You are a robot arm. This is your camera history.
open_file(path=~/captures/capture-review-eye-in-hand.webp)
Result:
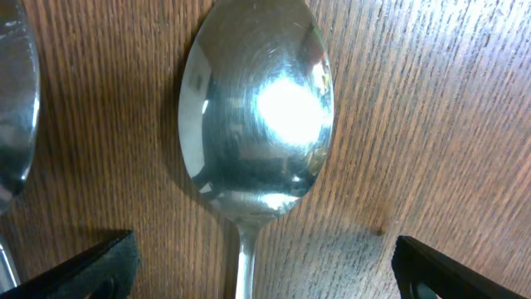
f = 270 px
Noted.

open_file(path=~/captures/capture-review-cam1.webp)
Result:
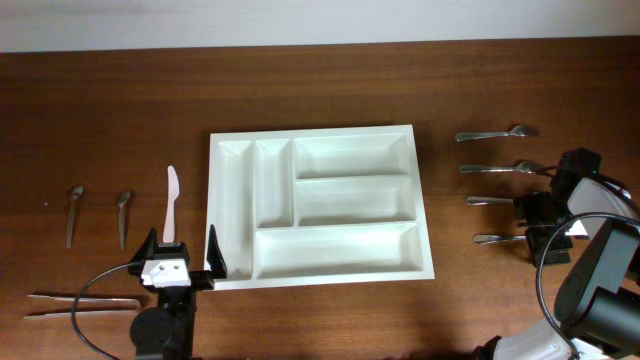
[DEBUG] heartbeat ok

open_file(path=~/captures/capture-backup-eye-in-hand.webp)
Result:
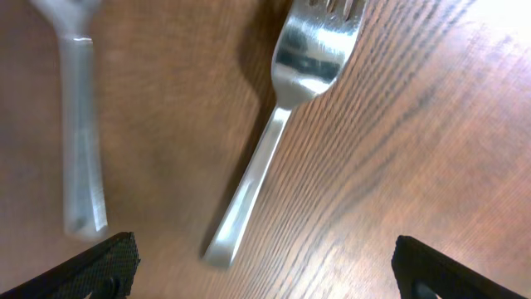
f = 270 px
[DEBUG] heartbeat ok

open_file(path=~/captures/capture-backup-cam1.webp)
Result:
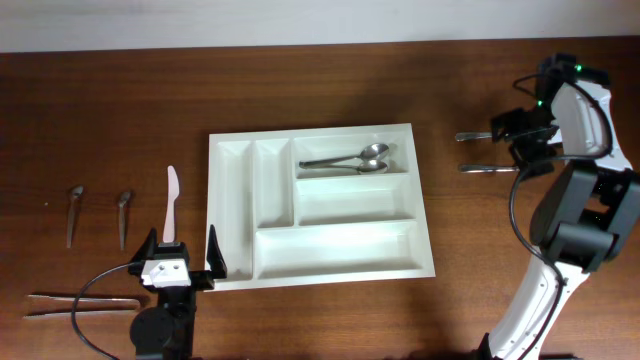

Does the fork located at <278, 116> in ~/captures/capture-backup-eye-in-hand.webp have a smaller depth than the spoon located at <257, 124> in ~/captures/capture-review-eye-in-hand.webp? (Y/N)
N.
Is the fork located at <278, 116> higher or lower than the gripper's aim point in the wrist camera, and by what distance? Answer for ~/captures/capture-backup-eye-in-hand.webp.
Up 1.3 inches.
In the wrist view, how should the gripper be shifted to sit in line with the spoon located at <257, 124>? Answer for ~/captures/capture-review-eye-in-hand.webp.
Left 0.0 inches; up 1.8 inches.
